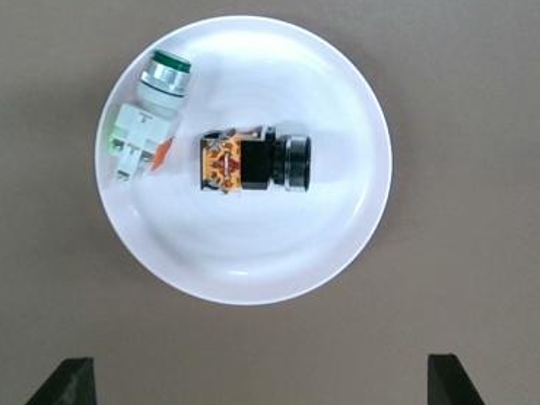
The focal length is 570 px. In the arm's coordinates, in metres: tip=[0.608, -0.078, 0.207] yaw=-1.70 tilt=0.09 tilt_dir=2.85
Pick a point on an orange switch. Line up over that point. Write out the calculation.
Orange switch: pixel (256, 163)
Going straight down, the gripper lands at: (283, 184)
Offset right in the picture ~ -0.015 m
Offset up in the picture ~ 0.021 m
Picture right, in the arm's axes = (cos(yaw), sin(yaw)) = (cos(-1.70), sin(-1.70)) = (-0.129, -0.992)
Picture up, in the arm's axes = (-sin(yaw), cos(yaw)) = (0.992, -0.129)
Move = offset right * picture right + offset up * picture up = -0.015 * (-0.129, -0.992) + 0.021 * (0.992, -0.129) = (0.023, 0.012) m
New position = tip + move = (0.608, -0.078) + (0.023, 0.012) = (0.631, -0.066) m
Length of the move = sqrt(0.023**2 + 0.012**2) = 0.026 m
Lined up to begin with (within 0.02 m)? 0.026 >= 0.02, so no
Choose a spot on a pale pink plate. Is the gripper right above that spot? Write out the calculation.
Pale pink plate: pixel (310, 246)
Going straight down, the gripper lands at: (283, 184)
Offset right in the picture ~ 0.017 m
Offset up in the picture ~ -0.042 m
Picture right, in the arm's axes = (cos(yaw), sin(yaw)) = (cos(-1.70), sin(-1.70)) = (-0.129, -0.992)
Picture up, in the arm's axes = (-sin(yaw), cos(yaw)) = (0.992, -0.129)
Move = offset right * picture right + offset up * picture up = 0.017 * (-0.129, -0.992) + (-0.042) * (0.992, -0.129) = (-0.044, -0.011) m
New position = tip + move = (0.608, -0.078) + (-0.044, -0.011) = (0.564, -0.089) m
Length of the move = sqrt((-0.044)**2 + (-0.011)**2) = 0.045 m
Lined up (within 0.02 m)? 0.045 >= 0.02, so no
